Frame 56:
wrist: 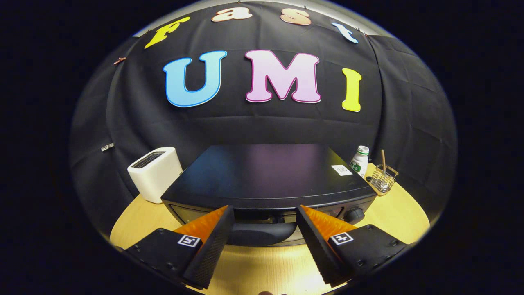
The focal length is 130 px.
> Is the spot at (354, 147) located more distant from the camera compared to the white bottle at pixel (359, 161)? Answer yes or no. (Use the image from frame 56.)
Yes.
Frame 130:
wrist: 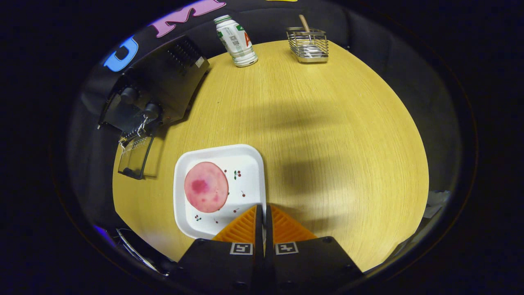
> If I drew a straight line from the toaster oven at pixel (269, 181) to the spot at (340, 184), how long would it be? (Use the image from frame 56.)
10.3 centimeters.
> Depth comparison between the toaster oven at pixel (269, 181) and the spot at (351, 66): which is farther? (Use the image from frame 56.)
The spot at (351, 66).
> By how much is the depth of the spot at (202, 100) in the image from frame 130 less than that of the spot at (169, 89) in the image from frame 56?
18.8 centimeters.
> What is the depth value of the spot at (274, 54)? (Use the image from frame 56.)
46.0 centimeters.
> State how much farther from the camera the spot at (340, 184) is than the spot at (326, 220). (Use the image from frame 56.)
7.0 centimeters.
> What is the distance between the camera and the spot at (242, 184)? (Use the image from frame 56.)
17.5 centimeters.
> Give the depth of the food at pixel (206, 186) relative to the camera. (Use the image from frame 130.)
18.0 centimeters.
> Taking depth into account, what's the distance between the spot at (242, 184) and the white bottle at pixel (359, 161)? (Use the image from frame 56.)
35.3 centimeters.
